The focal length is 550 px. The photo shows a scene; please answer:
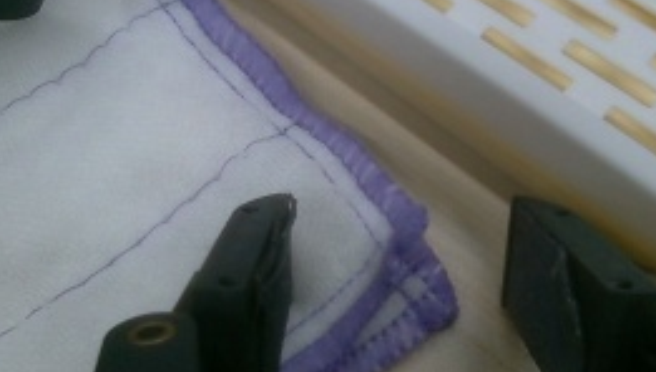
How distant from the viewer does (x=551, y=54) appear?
0.391ft

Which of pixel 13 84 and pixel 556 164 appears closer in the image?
pixel 556 164

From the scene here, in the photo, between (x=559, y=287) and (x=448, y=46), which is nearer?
(x=559, y=287)

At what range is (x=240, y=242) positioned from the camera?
0.080 meters

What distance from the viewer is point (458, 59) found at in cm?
10.6

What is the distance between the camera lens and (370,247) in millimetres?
93

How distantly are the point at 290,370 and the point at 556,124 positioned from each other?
0.068m

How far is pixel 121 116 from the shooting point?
0.376 feet

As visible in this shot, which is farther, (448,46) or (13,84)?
(13,84)

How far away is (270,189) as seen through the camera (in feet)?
0.330

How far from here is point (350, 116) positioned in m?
0.130

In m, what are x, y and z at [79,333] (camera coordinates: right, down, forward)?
(-0.042, 0.025, 0.094)

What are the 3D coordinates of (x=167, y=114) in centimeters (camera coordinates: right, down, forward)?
(-3.3, -1.5, 11.4)

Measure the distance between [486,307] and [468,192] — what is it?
2.6cm

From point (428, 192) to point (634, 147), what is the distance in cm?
4.2

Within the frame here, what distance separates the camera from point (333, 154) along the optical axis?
0.103 meters

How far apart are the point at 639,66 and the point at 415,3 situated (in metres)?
0.051
